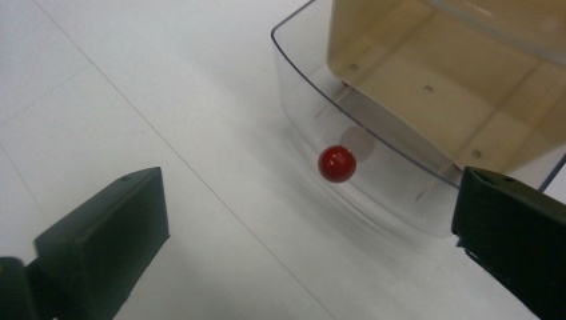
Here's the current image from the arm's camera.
The distance from the camera to the small red knob located at (337,163) is 131 mm.
In reality, the small red knob located at (337,163) is 18 mm wide.
